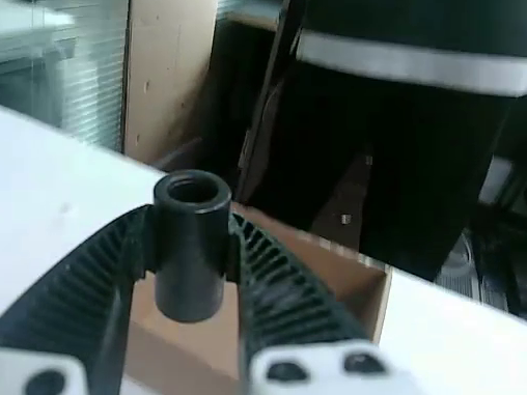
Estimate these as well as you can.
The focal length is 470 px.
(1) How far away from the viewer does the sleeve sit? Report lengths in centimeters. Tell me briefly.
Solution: About 12.2 centimeters.
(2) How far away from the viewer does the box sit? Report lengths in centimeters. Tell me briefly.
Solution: About 36.6 centimeters.
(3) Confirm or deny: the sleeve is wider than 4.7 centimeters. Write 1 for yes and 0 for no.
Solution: 0
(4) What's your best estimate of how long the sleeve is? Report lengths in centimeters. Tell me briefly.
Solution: It measures roughly 4.3 centimeters.
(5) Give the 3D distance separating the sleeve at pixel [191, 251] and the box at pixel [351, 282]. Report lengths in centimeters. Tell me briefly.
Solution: That's roughly 28.1 centimeters.
